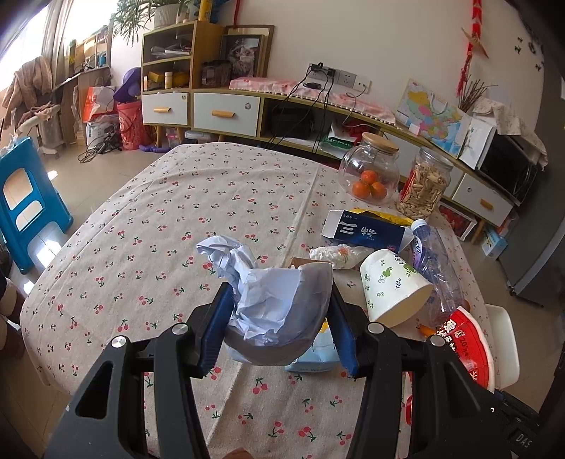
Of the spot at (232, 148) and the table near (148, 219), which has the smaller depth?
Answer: table near (148, 219)
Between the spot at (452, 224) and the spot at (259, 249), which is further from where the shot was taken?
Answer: spot at (452, 224)
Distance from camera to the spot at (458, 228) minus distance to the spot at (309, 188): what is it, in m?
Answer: 0.538
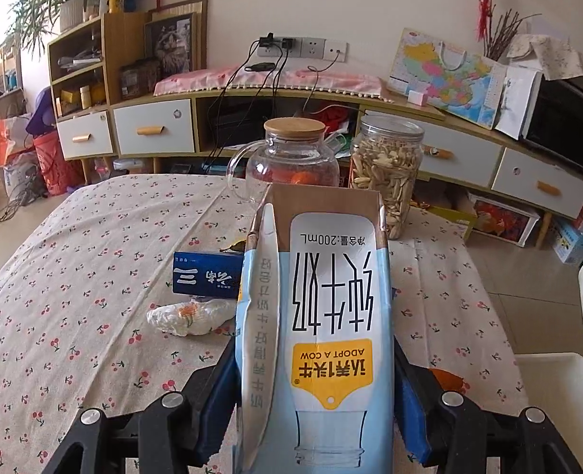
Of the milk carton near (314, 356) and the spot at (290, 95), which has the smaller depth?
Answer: milk carton near (314, 356)
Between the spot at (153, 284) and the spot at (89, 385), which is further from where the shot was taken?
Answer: spot at (153, 284)
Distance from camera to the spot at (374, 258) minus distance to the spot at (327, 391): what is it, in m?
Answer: 0.024
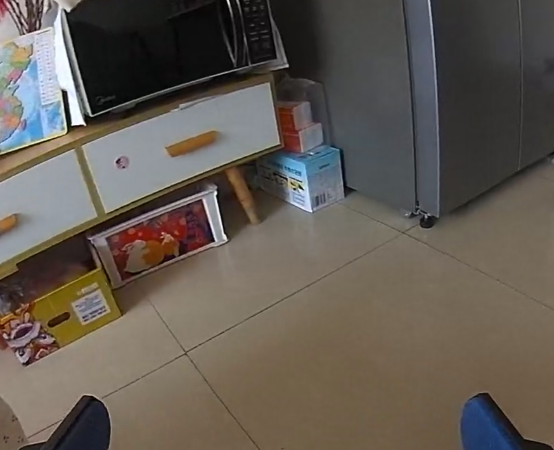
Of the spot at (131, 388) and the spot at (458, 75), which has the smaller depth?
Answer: spot at (131, 388)
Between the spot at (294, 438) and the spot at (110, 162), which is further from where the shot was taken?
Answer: spot at (110, 162)
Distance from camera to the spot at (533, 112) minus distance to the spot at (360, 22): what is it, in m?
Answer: 0.197
